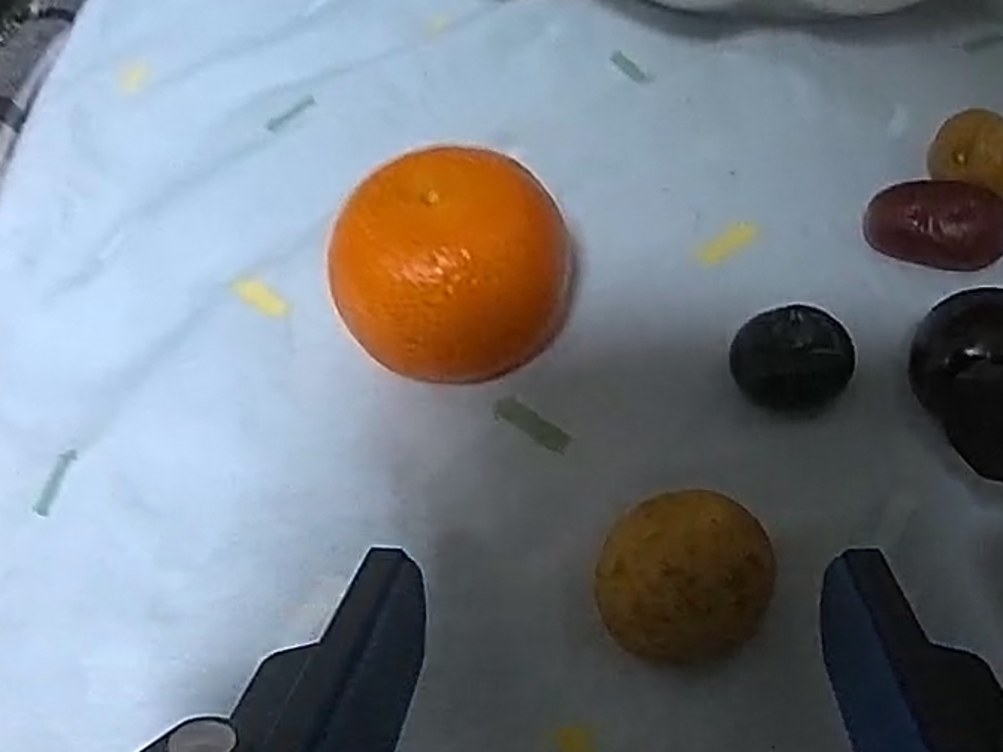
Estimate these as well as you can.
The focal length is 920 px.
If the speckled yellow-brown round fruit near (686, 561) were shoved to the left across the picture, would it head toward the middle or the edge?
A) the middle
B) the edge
A
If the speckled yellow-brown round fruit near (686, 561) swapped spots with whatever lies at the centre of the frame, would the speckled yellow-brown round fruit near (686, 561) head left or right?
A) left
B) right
A
